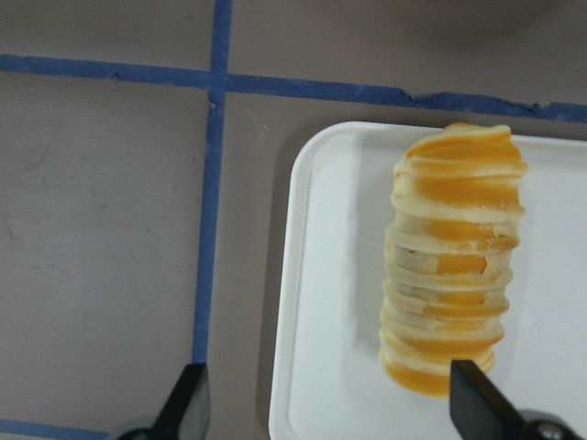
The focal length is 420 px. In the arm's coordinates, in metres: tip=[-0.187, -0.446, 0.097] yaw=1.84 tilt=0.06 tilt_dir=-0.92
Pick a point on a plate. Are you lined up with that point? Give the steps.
Plate: at (333, 393)
Going straight down, the gripper lands at: (325, 297)
Gap right in the picture ≈ 0.004 m
Gap up in the picture ≈ -0.064 m
Picture right, in the arm's axes = (cos(yaw), sin(yaw)) = (cos(1.84), sin(1.84)) = (-0.266, 0.964)
Picture up, in the arm's axes = (-sin(yaw), cos(yaw)) = (-0.964, -0.266)
Move = gap right * picture right + gap up * picture up = 0.004 * (-0.266, 0.964) + (-0.064) * (-0.964, -0.266) = (0.061, 0.021) m
Goal = tip + move = (-0.187, -0.446) + (0.061, 0.021) = (-0.126, -0.425) m
Distance to move = sqrt(0.061^2 + 0.021^2) = 0.065 m
Lined up (within 0.02 m)? 0.065 >= 0.02, so no
